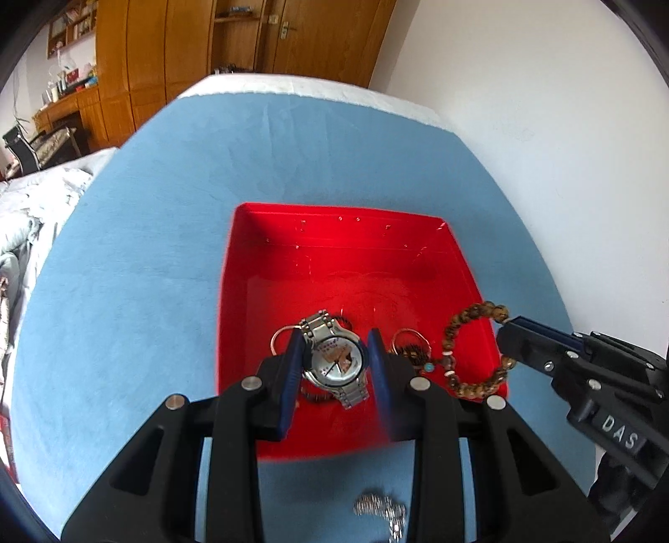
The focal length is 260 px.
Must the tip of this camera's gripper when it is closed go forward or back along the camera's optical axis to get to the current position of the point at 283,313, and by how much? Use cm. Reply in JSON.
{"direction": "forward", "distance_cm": 12.8}

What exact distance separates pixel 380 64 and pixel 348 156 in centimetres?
209.0

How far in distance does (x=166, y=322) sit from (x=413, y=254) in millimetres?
317

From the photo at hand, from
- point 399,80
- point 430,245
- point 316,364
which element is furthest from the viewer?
point 399,80

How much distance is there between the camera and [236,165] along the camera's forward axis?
1.246 ft

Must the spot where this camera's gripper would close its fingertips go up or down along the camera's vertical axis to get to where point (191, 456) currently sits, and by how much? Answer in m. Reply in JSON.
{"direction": "down", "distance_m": 0.018}

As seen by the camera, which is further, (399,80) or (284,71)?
(284,71)

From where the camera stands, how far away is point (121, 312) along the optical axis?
0.686ft

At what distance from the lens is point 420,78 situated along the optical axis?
1.090 m

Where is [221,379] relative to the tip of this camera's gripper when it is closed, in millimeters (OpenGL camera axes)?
(-79, -39, -25)

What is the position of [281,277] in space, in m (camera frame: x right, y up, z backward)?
(-0.060, -0.003, -0.282)

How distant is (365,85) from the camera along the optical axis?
200.5 centimetres

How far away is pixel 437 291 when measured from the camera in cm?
31.6

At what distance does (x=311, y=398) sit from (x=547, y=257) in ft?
2.035

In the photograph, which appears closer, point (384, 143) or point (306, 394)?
point (306, 394)

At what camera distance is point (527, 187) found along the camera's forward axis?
21.02 inches

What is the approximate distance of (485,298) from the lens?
1.097 ft

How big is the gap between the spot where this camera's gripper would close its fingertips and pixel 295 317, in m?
0.136

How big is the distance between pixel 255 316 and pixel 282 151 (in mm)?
324

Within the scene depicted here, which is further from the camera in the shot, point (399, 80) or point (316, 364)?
point (399, 80)

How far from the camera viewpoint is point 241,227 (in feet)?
0.806

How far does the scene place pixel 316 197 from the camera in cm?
37.0

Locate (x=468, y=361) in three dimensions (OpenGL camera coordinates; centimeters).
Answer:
(14.9, -9.8, -24.8)

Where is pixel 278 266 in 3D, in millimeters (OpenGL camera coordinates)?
(-65, 9, -289)

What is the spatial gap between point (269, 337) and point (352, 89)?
0.978 m

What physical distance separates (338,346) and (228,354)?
115 millimetres

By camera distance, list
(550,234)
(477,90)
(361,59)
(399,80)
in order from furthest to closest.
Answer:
(361,59) > (399,80) > (477,90) > (550,234)
